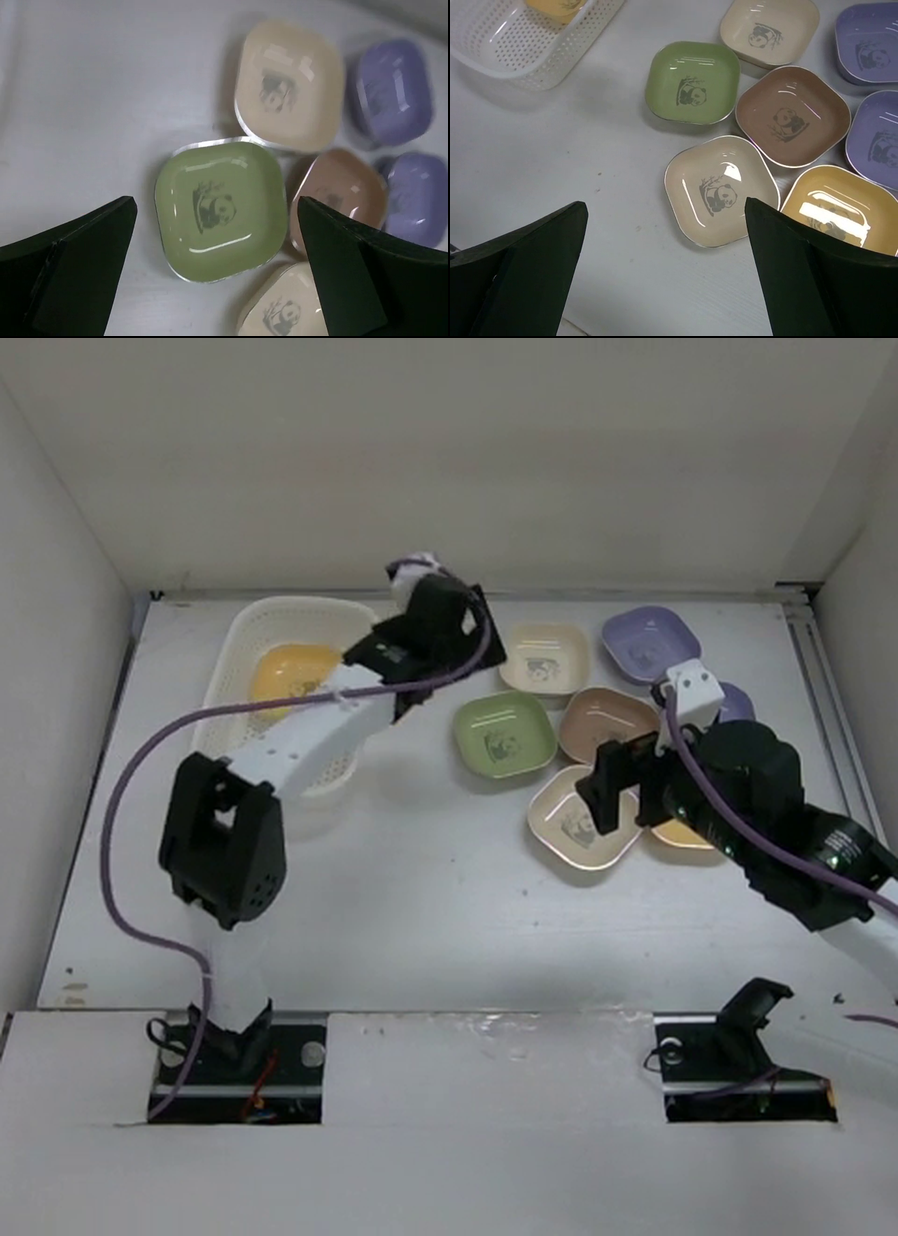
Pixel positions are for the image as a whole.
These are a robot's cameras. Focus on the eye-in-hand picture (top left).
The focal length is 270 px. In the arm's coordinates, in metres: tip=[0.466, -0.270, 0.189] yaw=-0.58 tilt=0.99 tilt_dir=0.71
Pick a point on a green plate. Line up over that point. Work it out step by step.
Green plate: pixel (221, 210)
Going straight down, the gripper lands at: (162, 193)
Offset right in the picture ≈ 0.068 m
Offset up in the picture ≈ -0.021 m
Picture right, in the arm's axes = (cos(yaw), sin(yaw)) = (cos(-0.58), sin(-0.58)) = (0.836, -0.548)
Picture up, in the arm's axes = (-sin(yaw), cos(yaw)) = (0.548, 0.836)
Move = offset right × picture right + offset up × picture up = 0.068 × (0.836, -0.548) + (-0.021) × (0.548, 0.836) = (0.045, -0.055) m
Goal = tip + move = (0.466, -0.270) + (0.045, -0.055) = (0.511, -0.325) m
Distance to move = √(0.045² + (-0.055)²) = 0.071 m
Lined up before moving (within 0.02 m)? 0.071 ≥ 0.02, so no
